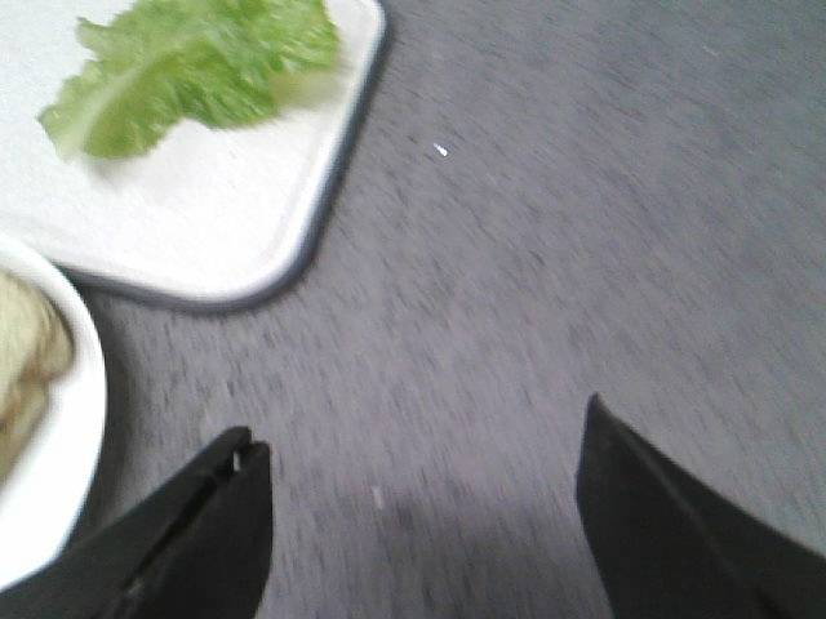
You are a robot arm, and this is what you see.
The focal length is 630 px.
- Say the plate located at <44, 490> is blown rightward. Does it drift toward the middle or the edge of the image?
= the middle
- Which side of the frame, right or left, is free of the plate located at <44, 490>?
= right
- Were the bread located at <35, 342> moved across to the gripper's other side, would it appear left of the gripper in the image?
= no
